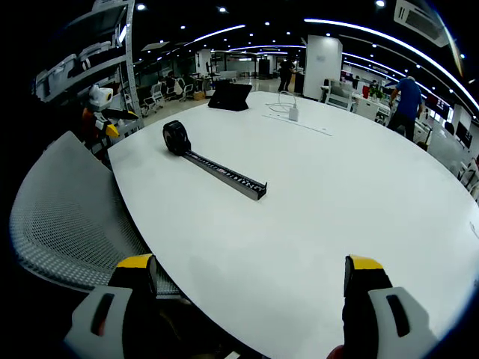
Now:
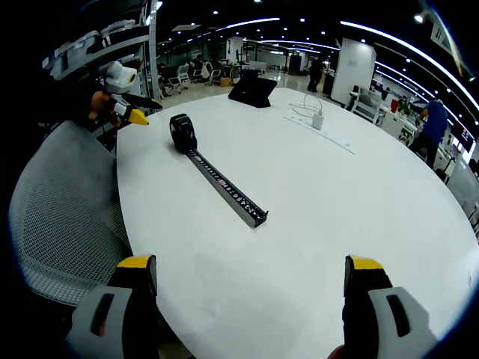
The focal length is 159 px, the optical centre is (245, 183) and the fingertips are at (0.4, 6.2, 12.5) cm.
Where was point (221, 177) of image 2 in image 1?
[220, 167]
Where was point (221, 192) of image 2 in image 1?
[222, 178]
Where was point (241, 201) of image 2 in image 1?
[241, 181]
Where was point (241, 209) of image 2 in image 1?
[242, 187]
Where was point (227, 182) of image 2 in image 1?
[225, 170]
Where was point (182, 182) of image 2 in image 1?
[182, 179]
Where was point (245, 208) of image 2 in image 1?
[246, 185]
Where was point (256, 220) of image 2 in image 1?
[258, 192]
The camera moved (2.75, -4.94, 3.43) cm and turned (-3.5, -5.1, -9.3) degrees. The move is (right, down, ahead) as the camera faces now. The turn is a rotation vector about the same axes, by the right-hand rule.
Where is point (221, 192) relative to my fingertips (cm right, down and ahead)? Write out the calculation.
Same point in image 1: (222, 178)
Lens distortion: small
Corrected for the turn = (222, 178) rotated by (3.5, 5.1, 9.3) degrees = (238, 166)
Shift in y = 166 - 192 = -26 px
Pixels from centre = 166 - 183 = -17 px
Depth = (focal length · move down - pixels from centre · move ahead) / shift = (159 · (-4.94) - (-17) · 3.43) / (-26) = (-785.46 - (-58.31)) / (-26) = -727.15 / (-26) = 28.0 cm
Right of the camera = (x - centre x) · depth / focal length = (221 - 245) · 28.0 / 159 = -4.2 cm
Down from the camera = (y - centre y) · depth / focal length = (192 - 183) · 28.0 / 159 = 1.6 cm
Offset = (right, down, depth) - fingertips = (-4.2, 1.6, 28.0) - (0.4, 6.2, 12.5) = (-4.6, -4.6, 15.5) cm
If I closed now, would that point be between the fingertips? no
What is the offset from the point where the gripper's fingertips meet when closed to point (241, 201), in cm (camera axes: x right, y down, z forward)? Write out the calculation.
Same point in image 1: (241, 181)
Lens distortion: small
Corrected for the turn = (241, 181) rotated by (3.5, 5.1, 9.3) degrees = (256, 172)
Shift in y = 172 - 201 = -29 px
Pixels from centre = 172 - 183 = -11 px
Depth = (focal length · move down - pixels from centre · move ahead) / shift = (159 · (-4.94) - (-11) · 3.43) / (-29) = (-785.46 - (-37.73)) / (-29) = -747.73 / (-29) = 25.8 cm
Right of the camera ≈ -0.8 cm
Down from the camera ≈ 2.9 cm
Offset = (right, down, depth) - fingertips = (-0.8, 2.9, 25.8) - (0.4, 6.2, 12.5) = (-1.2, -3.3, 13.3) cm
If I closed now, would that point be between the fingertips? no
